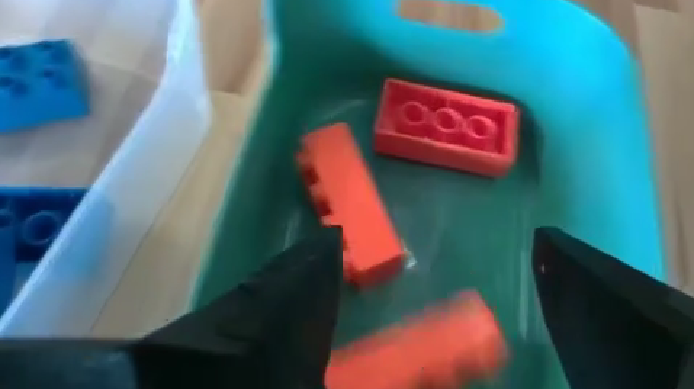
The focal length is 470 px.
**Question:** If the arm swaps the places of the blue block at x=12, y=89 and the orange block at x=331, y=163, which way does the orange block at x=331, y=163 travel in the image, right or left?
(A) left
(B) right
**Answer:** (A)

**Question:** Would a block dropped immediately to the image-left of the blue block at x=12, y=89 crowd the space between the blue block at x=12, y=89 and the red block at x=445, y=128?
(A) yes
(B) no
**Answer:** (B)

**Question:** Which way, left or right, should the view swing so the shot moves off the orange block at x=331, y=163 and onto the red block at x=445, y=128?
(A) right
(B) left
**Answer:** (A)

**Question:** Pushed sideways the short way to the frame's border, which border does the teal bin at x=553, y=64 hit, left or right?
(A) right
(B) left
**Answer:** (A)

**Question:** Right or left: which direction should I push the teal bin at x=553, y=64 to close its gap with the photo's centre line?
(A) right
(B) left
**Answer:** (B)

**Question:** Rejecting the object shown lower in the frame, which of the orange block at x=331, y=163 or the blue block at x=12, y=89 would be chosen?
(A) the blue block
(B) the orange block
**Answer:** (A)

